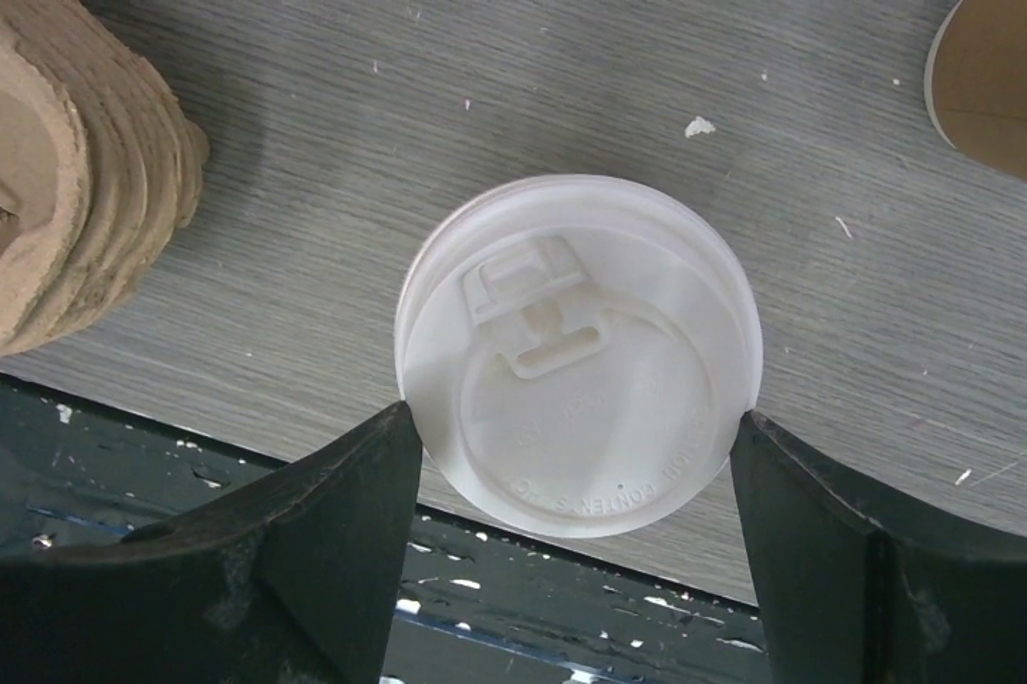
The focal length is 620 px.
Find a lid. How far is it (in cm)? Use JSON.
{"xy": [578, 327], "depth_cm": 13.2}
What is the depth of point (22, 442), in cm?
28.2
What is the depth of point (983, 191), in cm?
22.1
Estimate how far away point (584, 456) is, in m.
0.14
